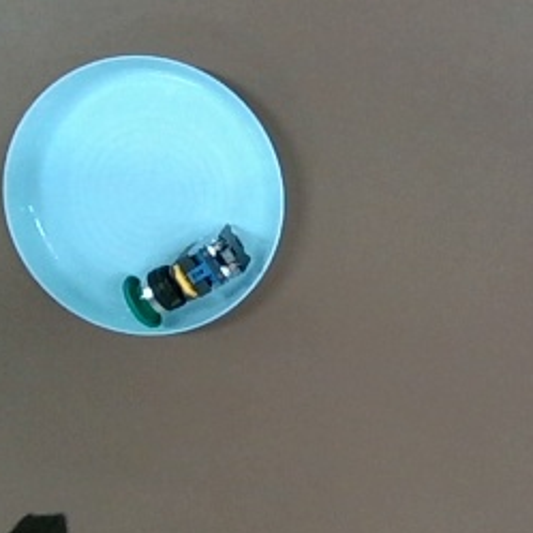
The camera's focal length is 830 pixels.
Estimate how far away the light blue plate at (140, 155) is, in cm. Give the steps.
Real span ≈ 18.5 cm
Edges: (42, 94), (245, 297)
Span in the image = √((245 - 42)² + (297 - 94)²) = 287 px
Depth = focal length · real span / span in the image = 830 · 18.5 / 287 = 53.5 cm
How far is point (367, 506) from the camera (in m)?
0.593
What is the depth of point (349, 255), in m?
0.562
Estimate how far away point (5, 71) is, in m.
0.547
